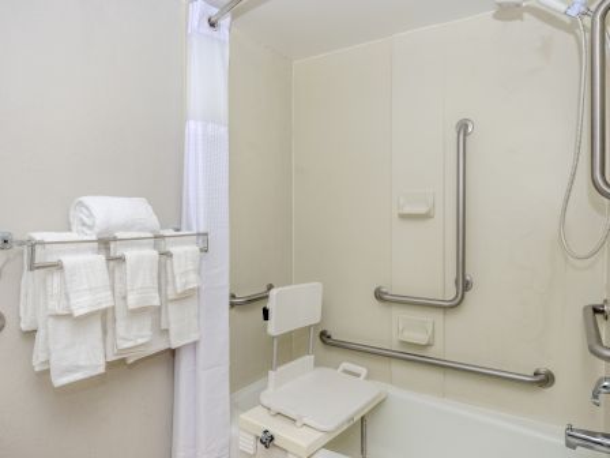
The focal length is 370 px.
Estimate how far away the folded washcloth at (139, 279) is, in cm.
118.3
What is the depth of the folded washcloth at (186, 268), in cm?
131.3
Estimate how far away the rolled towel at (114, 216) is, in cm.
114.2
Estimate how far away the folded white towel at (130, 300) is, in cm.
116.8
